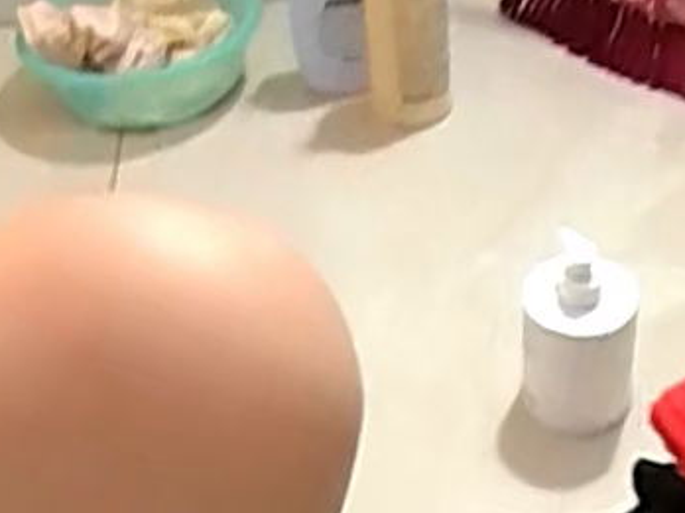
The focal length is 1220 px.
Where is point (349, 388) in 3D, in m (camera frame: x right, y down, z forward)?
(0.002, 0.039, 0.368)

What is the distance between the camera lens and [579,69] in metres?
1.343

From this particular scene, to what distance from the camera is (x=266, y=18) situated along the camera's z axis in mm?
1337

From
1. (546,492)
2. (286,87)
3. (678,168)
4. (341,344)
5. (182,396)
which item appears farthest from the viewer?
(286,87)

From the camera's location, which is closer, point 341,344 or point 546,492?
point 341,344

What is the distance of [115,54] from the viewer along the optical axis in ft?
4.170

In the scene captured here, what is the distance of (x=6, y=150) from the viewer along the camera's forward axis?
1.337 meters

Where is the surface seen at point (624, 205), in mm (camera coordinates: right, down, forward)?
(290, -52, 1241)

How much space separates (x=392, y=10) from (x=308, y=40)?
0.156 m

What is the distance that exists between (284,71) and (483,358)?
20.95 inches

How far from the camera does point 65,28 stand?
1.276 meters

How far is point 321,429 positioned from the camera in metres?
0.361

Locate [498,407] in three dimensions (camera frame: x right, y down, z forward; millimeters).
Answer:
(121, 117, 951)

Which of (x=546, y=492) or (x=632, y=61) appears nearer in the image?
(x=546, y=492)

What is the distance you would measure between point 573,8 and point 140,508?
3.581ft

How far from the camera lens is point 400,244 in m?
1.086

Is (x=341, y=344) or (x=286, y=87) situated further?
(x=286, y=87)

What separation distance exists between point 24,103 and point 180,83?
0.569 feet

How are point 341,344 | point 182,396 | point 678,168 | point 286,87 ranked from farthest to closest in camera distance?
1. point 286,87
2. point 678,168
3. point 341,344
4. point 182,396

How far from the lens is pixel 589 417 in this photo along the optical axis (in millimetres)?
901

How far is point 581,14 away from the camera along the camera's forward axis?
131.9 centimetres

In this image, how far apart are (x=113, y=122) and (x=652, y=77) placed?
22.97 inches

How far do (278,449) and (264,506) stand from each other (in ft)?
0.053
